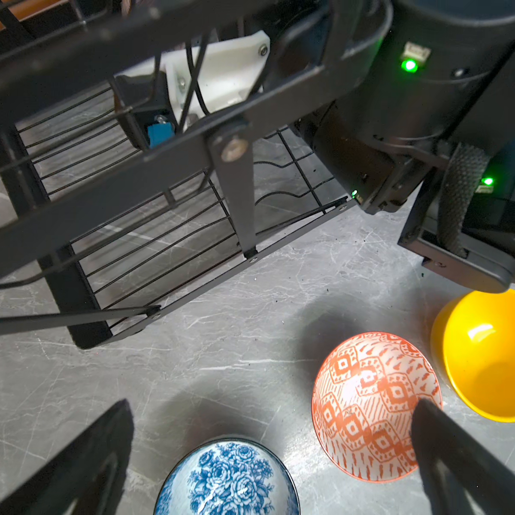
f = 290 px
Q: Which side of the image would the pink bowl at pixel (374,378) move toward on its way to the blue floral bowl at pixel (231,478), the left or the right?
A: left
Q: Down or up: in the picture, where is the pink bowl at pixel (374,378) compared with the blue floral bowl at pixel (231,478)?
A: up
